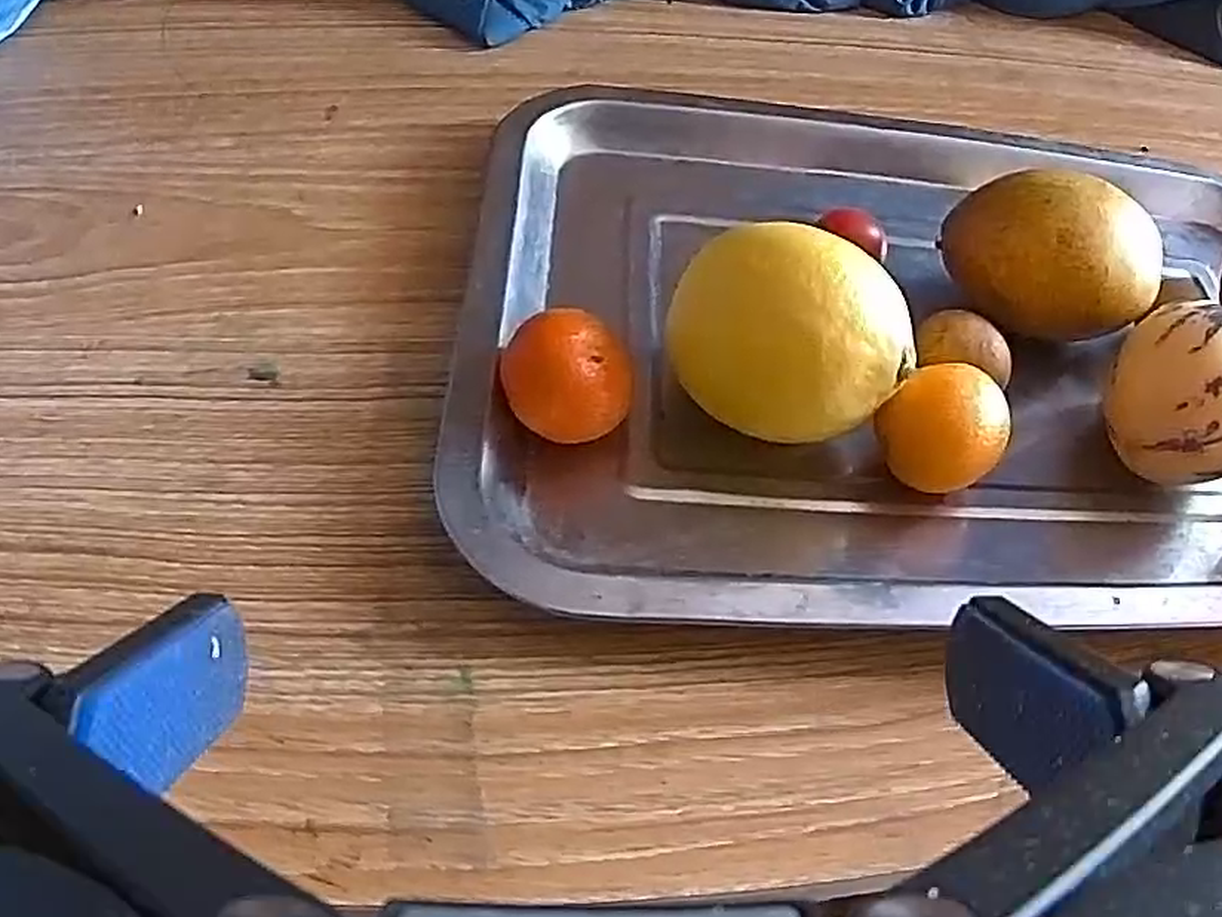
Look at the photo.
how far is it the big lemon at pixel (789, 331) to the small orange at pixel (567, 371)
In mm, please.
That's roughly 54 millimeters.
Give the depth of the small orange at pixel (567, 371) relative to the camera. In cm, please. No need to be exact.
Close to 27 centimeters.
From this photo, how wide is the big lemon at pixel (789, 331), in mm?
Maybe 59 millimeters.
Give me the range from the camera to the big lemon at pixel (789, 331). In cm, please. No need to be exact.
The camera is 26 centimeters from the big lemon at pixel (789, 331).
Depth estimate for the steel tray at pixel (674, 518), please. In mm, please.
Roughly 272 millimeters.
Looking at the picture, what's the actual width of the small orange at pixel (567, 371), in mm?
About 32 millimeters across.
